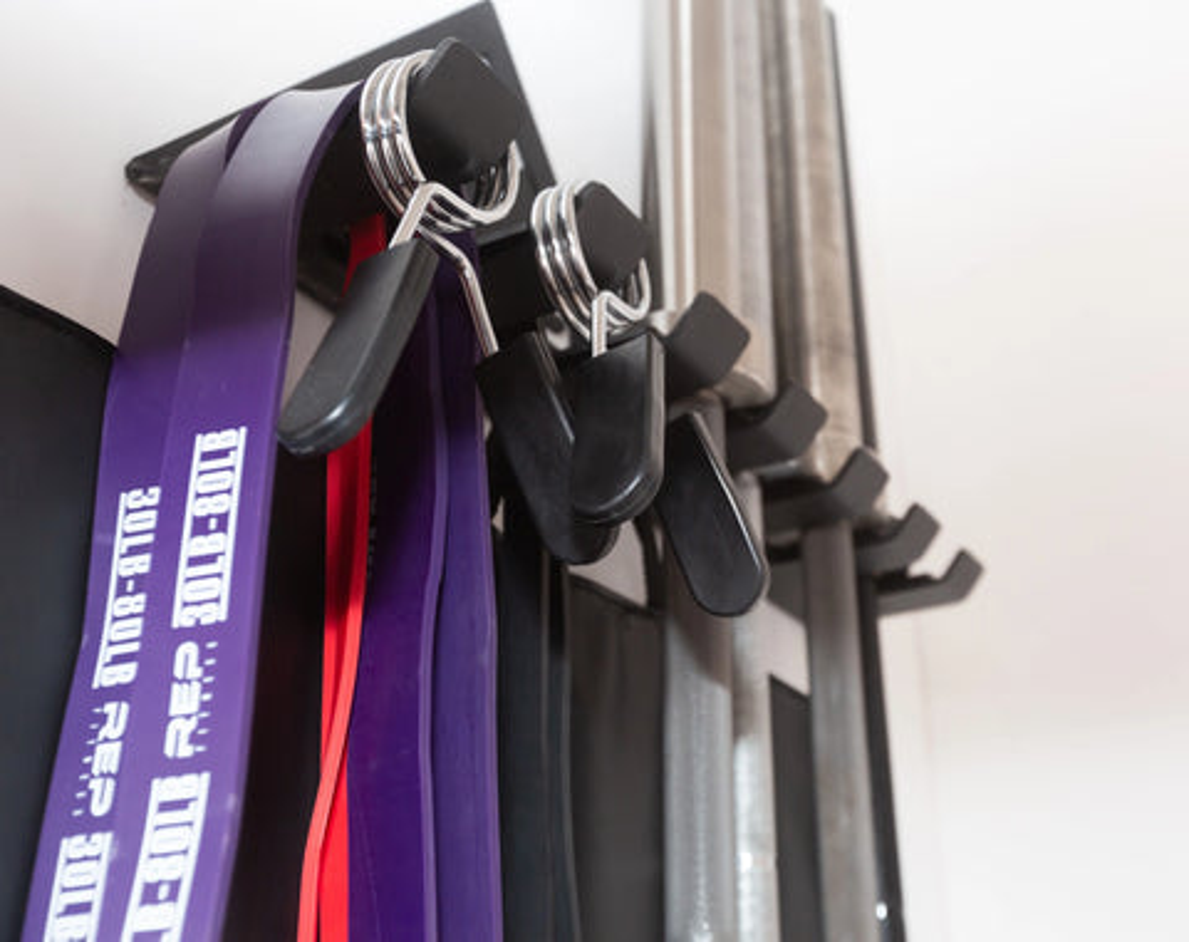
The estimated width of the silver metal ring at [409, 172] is 2.4 inches.
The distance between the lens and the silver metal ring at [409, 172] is 24.3 inches.
